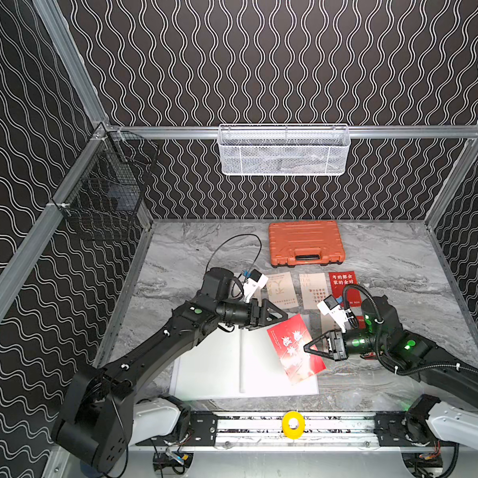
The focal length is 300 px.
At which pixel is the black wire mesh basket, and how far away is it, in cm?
(103, 200), 95.8 cm
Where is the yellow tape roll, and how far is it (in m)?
(290, 433), 0.750 m
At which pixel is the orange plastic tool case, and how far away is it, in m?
(298, 244), 1.104 m
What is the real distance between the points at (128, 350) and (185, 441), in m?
0.320
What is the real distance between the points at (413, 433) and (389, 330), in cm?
27.6
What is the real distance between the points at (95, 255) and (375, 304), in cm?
82.6
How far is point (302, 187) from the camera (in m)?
1.159
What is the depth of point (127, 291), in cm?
107.2
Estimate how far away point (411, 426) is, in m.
0.670
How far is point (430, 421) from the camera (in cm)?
63.1
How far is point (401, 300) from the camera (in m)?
1.010
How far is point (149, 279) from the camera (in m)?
1.061
